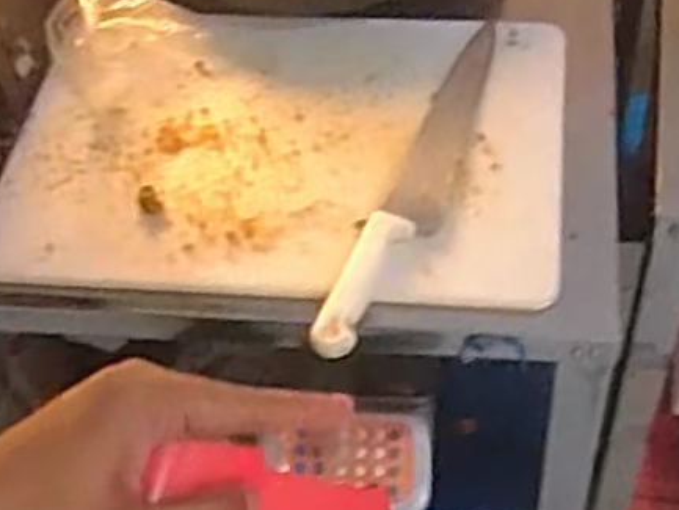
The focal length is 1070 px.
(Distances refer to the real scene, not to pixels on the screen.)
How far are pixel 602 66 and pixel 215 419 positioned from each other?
0.74 meters

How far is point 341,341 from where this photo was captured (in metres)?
0.74

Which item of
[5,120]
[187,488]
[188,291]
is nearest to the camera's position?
[187,488]

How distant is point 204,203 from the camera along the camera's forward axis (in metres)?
0.85

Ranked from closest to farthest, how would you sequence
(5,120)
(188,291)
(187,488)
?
(187,488), (188,291), (5,120)

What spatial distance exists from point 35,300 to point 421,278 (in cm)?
29.1

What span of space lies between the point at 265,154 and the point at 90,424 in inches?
20.73

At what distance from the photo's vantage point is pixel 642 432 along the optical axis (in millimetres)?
1083

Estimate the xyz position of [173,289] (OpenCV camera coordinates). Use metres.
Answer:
(-0.122, 0.025, 0.812)

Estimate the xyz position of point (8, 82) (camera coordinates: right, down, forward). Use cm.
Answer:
(-26.7, -14.0, 89.8)

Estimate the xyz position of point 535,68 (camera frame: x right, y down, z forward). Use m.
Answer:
(0.168, -0.160, 0.907)

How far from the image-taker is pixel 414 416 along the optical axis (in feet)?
3.39

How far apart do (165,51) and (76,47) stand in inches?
2.85

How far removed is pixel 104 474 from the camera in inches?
14.21

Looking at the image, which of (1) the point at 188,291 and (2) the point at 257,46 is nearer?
(1) the point at 188,291

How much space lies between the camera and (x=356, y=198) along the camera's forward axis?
836 millimetres

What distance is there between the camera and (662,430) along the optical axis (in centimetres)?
133.3

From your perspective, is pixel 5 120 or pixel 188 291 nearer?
pixel 188 291

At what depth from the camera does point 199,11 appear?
3.179ft

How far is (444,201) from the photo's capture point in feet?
2.69

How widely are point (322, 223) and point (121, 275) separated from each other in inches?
6.07

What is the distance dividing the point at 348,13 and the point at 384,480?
17.03 inches
